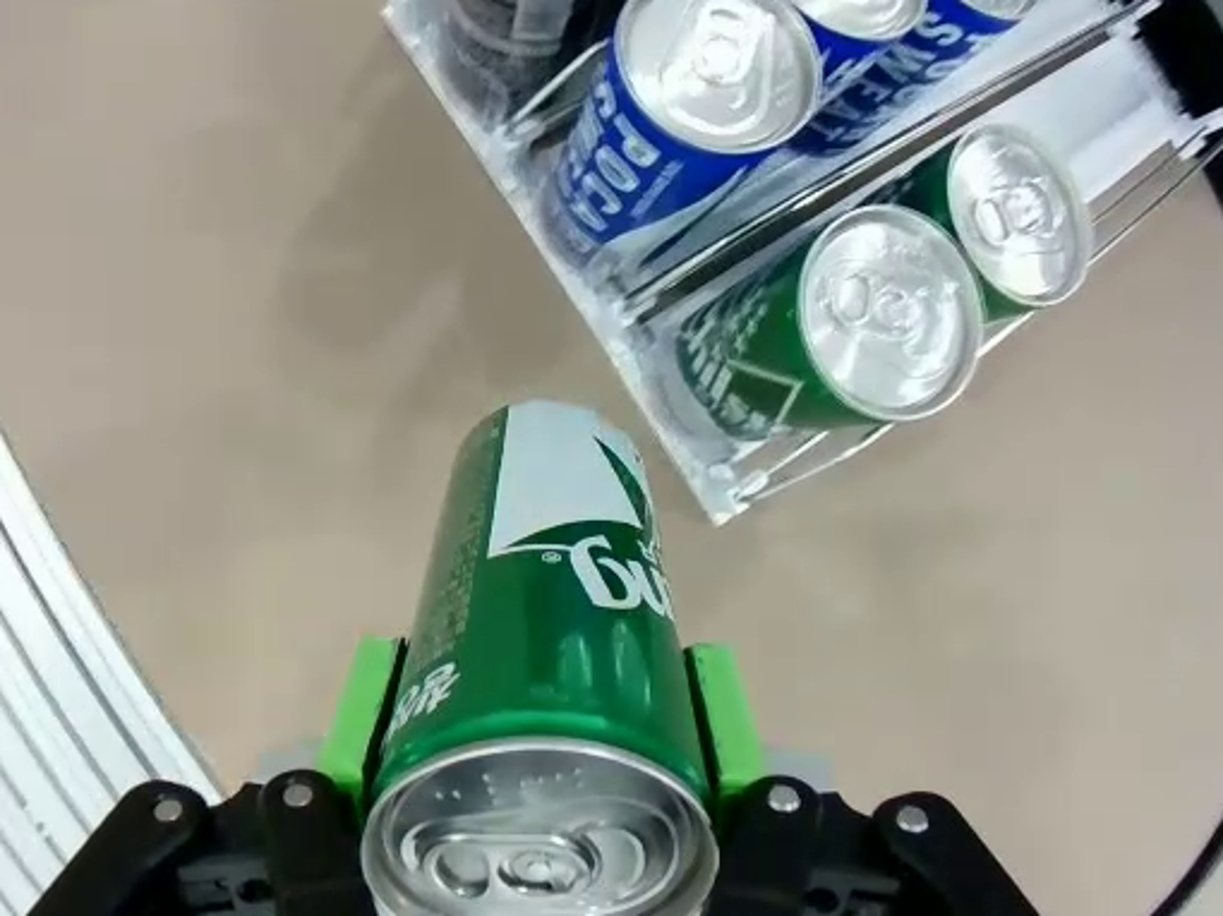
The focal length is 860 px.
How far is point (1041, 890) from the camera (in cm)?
34.5
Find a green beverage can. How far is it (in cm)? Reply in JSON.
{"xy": [535, 835], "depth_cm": 10.4}
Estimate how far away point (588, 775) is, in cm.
9.9
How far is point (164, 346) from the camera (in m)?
0.31
